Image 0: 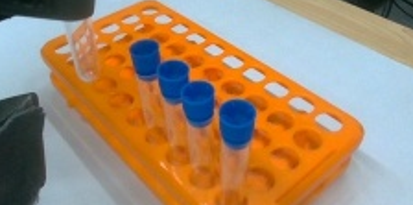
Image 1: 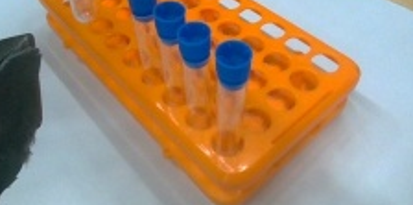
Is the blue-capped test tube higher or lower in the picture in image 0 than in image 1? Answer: lower
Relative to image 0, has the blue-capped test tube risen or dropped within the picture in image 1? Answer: risen
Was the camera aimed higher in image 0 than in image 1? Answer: yes
